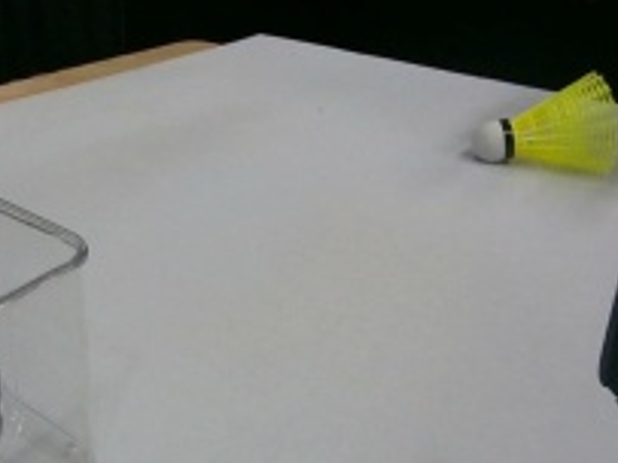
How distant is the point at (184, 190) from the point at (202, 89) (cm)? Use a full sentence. The vector from the point at (202, 89) to the point at (184, 190) has a length of 19.2 cm.
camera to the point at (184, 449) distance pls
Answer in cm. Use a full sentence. The camera sees the point at (184, 449) at a depth of 21.0 cm.
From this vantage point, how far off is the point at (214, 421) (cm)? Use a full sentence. The picture puts the point at (214, 421) at a depth of 22.3 cm.
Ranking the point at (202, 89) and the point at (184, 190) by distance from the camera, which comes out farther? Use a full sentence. For the point at (202, 89) versus the point at (184, 190), the deeper object is the point at (202, 89).
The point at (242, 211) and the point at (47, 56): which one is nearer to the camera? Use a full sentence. Of the point at (242, 211) and the point at (47, 56), the shallower in depth is the point at (242, 211).
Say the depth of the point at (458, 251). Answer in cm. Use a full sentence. The distance between the camera and the point at (458, 251) comes out to 35.1 cm.
